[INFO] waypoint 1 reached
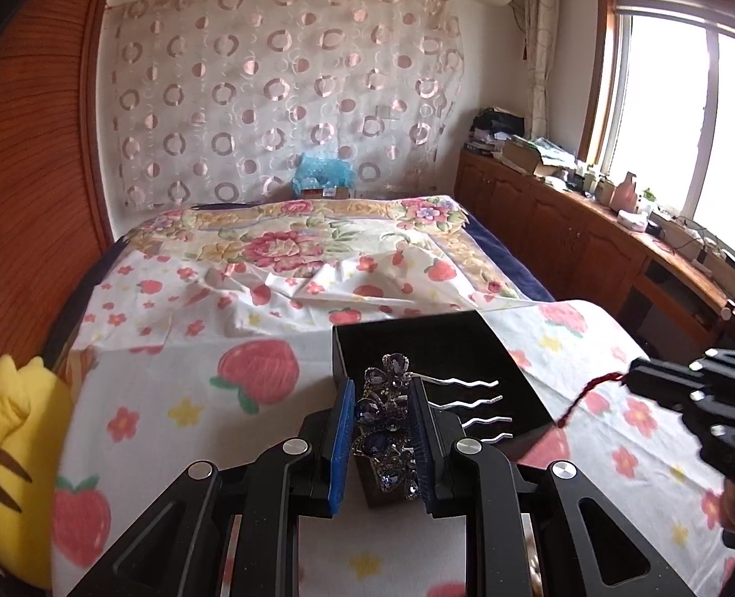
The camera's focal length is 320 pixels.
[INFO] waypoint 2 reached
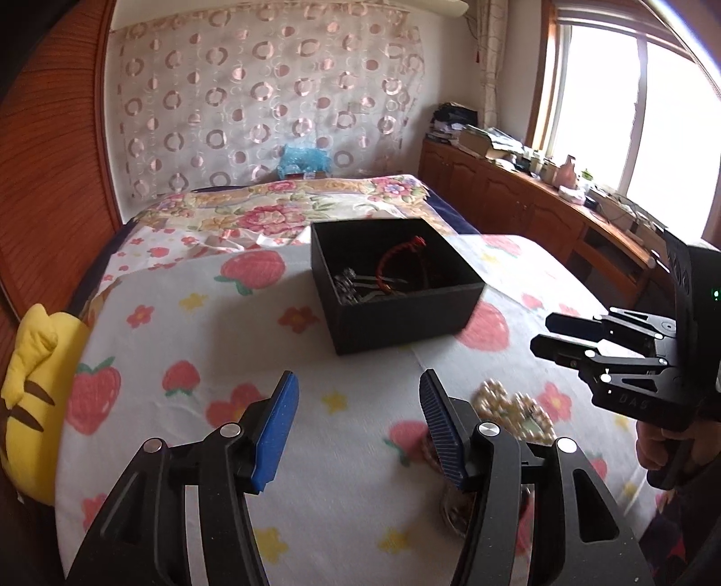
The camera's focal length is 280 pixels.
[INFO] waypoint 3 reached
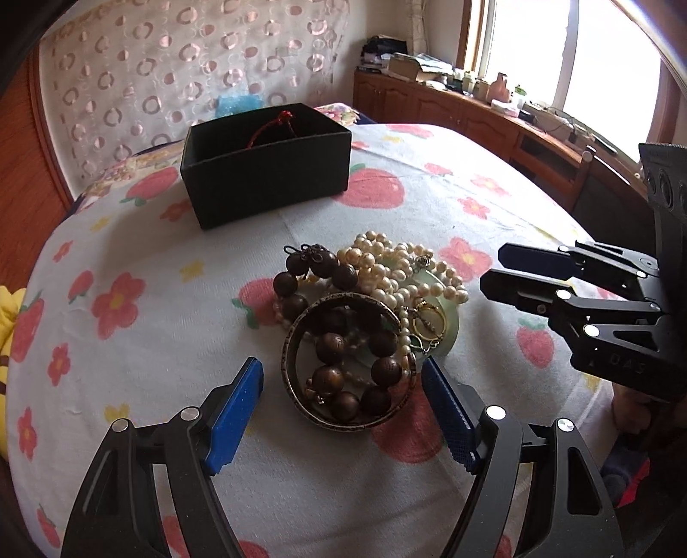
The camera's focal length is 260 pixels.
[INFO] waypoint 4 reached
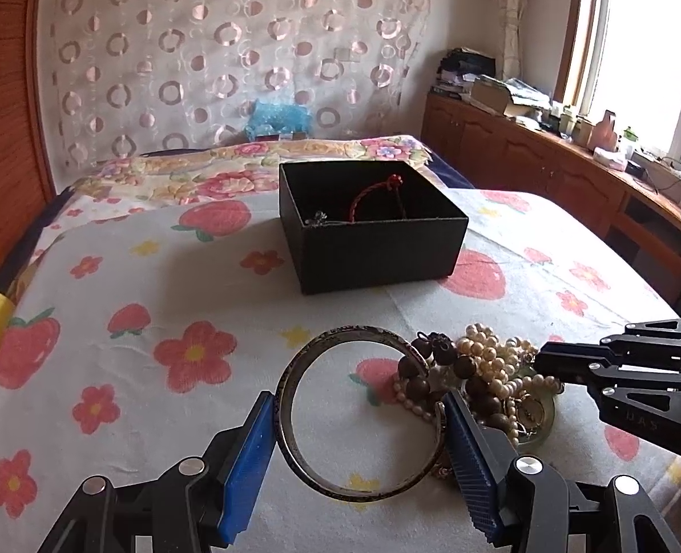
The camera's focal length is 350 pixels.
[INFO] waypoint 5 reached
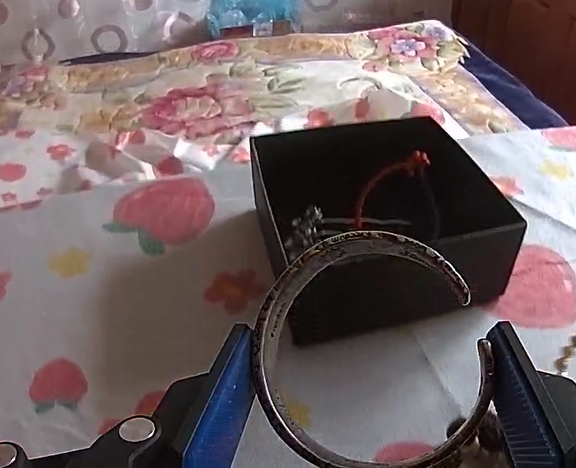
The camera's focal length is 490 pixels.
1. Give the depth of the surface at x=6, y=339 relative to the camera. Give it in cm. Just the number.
26.0
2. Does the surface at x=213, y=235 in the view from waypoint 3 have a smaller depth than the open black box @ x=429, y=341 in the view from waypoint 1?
Yes
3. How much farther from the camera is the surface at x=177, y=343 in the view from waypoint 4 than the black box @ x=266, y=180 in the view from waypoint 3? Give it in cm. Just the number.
3.4
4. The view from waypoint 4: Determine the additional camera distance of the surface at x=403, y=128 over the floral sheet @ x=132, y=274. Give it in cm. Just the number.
195.1
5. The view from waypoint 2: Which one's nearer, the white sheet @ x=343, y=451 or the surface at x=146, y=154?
white sheet @ x=343, y=451
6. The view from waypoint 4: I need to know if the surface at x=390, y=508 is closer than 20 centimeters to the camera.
Yes
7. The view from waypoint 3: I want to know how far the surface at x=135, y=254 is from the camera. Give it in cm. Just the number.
16.7
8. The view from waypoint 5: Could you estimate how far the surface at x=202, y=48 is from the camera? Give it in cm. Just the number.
135.0
